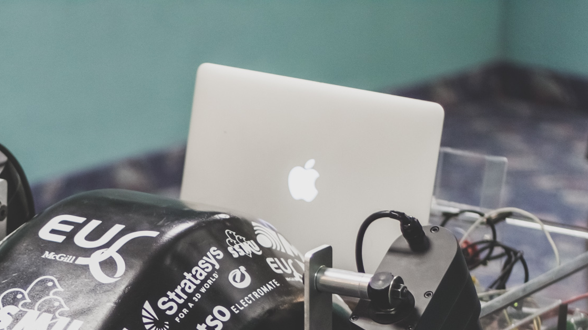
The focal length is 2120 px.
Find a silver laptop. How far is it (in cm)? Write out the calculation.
Location: (311, 156)
Opposite edges: (191, 131), (433, 184)
Apparent span = sqrt((433 - 191)**2 + (184 - 131)**2) = 248 px
Actual span ~ 33.0 cm
Distance = focal length * actual span / apparent span = 2120 * 33.0 / 248 = 282.1 cm
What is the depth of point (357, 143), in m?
2.776
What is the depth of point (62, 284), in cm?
246.6
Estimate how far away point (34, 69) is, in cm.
526.0
